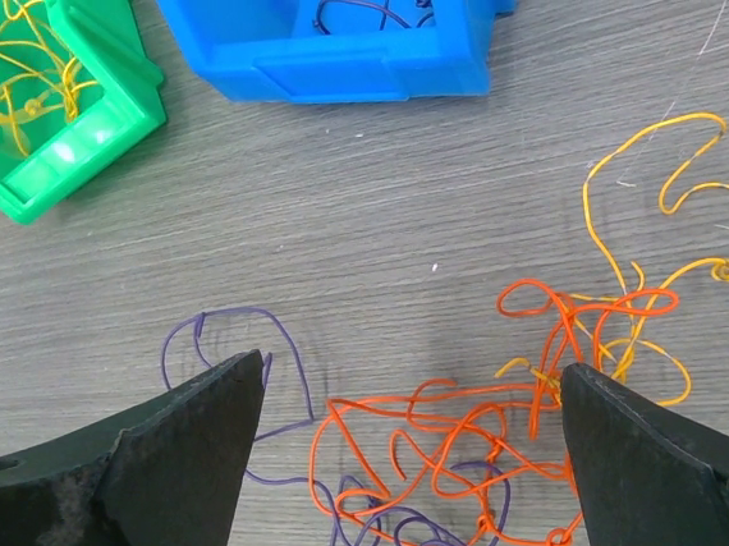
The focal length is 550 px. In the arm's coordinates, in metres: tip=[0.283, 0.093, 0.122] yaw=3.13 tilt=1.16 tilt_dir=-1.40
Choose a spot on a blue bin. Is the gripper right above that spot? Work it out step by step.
Blue bin: pixel (256, 45)
Spot straight below the gripper: (506, 402)
Gap right in the picture ~ -0.104 m
Gap up in the picture ~ 0.171 m
Picture right, in the arm's axes = (cos(yaw), sin(yaw)) = (cos(3.13), sin(3.13)) = (-1.000, 0.012)
Picture up, in the arm's axes = (-sin(yaw), cos(yaw)) = (-0.012, -1.000)
Move = gap right * picture right + gap up * picture up = -0.104 * (-1.000, 0.012) + 0.171 * (-0.012, -1.000) = (0.102, -0.172) m
New position = tip + move = (0.283, 0.093) + (0.102, -0.172) = (0.385, -0.079) m
Distance to move = sqrt(0.102**2 + (-0.172)**2) = 0.200 m
Lined up (within 0.02 m)? 0.200 >= 0.02, so no
